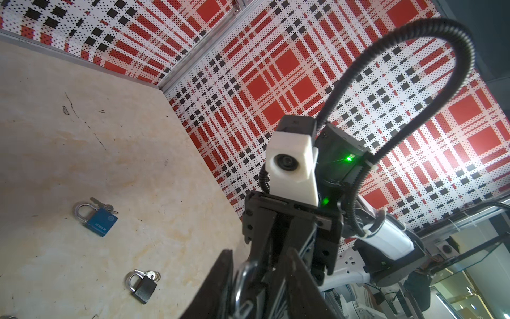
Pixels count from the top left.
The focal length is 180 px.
Is the blue padlock at (100, 223) located left or right of the gripper in the camera view?
left
Name the horizontal side of the gripper, as seen in the picture, where the black padlock at (144, 289) is.
left
Quick check: if the gripper pushes 60 mm straight ahead, do the fingertips go beyond the black padlock at (144, 289)? True or false?
False
